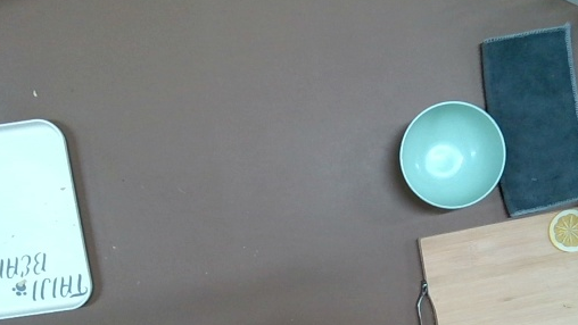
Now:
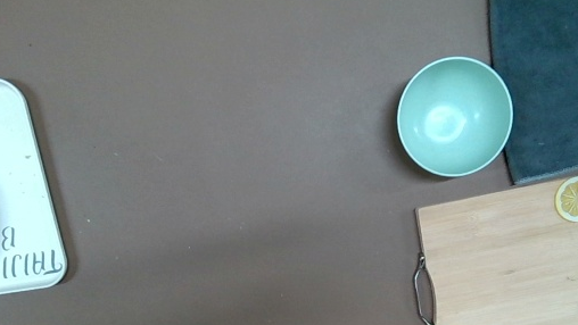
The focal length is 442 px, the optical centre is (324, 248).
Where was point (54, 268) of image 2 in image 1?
[79, 292]
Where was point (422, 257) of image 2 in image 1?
[425, 284]
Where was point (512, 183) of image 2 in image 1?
[508, 215]
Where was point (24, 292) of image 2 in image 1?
[50, 314]
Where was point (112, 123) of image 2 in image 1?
[140, 159]
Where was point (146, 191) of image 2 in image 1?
[168, 221]
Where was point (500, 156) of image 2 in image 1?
[495, 190]
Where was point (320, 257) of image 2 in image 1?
[328, 283]
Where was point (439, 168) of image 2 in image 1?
[440, 201]
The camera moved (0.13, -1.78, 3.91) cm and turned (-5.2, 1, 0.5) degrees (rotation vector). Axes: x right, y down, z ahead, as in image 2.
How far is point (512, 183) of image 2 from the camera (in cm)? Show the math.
In image 1: (508, 215)
Lens distortion: small
Without the rotation = (508, 215) rotated by (5.2, -1, -0.5) degrees = (501, 173)
Shift in x = 501 − 512 = -11 px
Pixels from centre = 501 − 324 = 177 px
Depth = (focal length × move right − pixels from centre × move ahead) ÷ shift = (442 × 0.13 − 177 × 3.91) ÷ (-11) = (57.46 − 692.07) ÷ (-11) = -634.61 ÷ (-11) = 57.7 cm
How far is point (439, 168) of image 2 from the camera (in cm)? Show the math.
In image 1: (440, 201)
Lens distortion: small
Without the rotation = (440, 201) rotated by (5.2, -1, -0.5) degrees = (433, 159)
Shift in y = 159 − 168 = -9 px, too small to triangulate
Depth ≈ 52.9 cm
